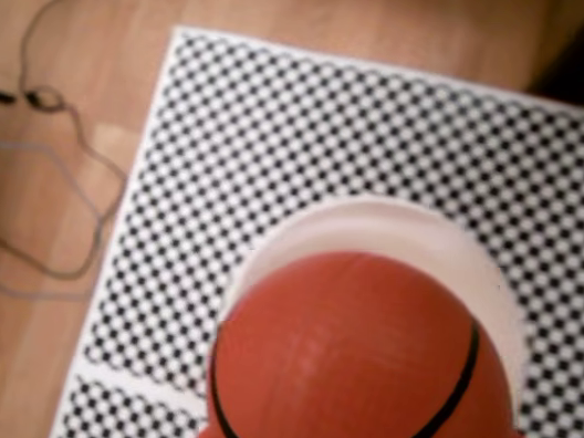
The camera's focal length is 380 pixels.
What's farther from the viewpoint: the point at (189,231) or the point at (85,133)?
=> the point at (85,133)
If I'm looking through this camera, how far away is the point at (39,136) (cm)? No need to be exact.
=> 87 centimetres
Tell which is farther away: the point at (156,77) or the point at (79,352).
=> the point at (156,77)
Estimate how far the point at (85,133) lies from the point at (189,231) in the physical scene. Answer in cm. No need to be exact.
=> 77 centimetres
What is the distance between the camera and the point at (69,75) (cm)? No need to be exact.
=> 88 centimetres
